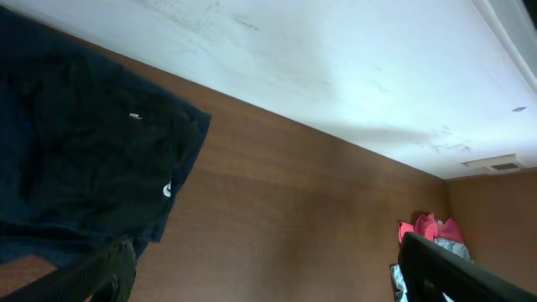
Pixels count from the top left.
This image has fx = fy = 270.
Query: Operator here: in the gripper camera, should I jog up or down to aim at the dark cloth at pixel (x=32, y=43)?
Result: Up.
Query: Is the dark cloth at pixel (x=32, y=43) on the left or right of the gripper as seen in the photo?
Result: Left.
Query: how far forward must the claw go to be level with the dark cloth at pixel (x=32, y=43)
Result: About 25.9 cm.
